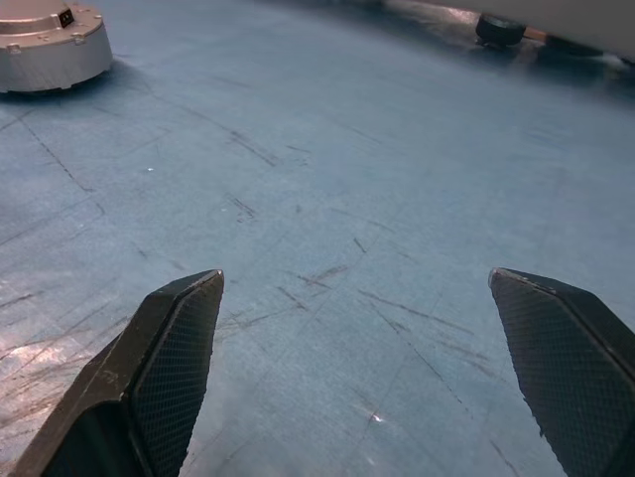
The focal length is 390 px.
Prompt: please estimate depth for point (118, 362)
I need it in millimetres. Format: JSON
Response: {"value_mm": 64}

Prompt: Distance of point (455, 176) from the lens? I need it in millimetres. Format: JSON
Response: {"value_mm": 238}

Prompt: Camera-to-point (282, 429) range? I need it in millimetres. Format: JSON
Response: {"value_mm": 123}

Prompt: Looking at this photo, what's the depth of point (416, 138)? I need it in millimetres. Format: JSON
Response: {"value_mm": 266}

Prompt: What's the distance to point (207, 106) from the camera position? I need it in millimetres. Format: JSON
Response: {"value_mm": 270}

